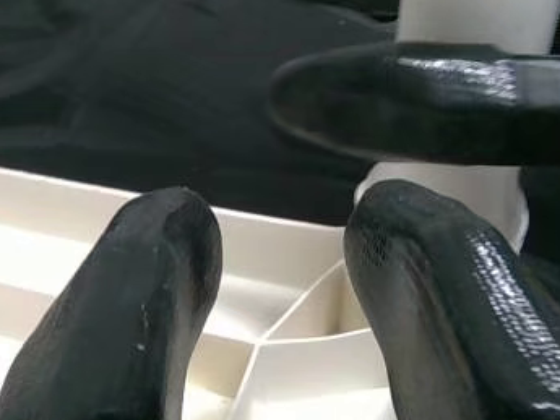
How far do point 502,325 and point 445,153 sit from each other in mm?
71

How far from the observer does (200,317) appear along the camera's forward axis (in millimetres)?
87

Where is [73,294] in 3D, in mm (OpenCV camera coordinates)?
(-21, 9, 68)

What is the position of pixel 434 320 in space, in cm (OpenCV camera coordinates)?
(1.5, 1.1, 6.9)

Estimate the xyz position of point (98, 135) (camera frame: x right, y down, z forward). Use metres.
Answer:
(-0.094, -0.039, 0.336)

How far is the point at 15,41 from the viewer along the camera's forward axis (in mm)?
392

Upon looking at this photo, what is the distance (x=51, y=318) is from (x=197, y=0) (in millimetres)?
384

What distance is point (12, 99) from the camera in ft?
1.164

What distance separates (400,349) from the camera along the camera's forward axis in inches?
3.16

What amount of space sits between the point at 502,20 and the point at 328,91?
4.3 cm

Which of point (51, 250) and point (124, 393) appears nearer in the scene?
point (124, 393)

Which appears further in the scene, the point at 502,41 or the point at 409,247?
the point at 502,41

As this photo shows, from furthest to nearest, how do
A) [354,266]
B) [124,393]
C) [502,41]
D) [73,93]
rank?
[73,93] > [502,41] > [354,266] > [124,393]

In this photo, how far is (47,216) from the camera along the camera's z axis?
0.828 feet

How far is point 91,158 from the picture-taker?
12.76 inches

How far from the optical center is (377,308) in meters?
0.089

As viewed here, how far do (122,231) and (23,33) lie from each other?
0.367 metres

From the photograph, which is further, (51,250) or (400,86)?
(51,250)

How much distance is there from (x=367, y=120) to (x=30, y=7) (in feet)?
1.175

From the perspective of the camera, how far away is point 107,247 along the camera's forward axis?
7.6cm

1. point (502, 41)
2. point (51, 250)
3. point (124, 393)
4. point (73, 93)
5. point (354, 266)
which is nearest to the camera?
point (124, 393)

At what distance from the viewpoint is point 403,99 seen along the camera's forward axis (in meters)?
0.126
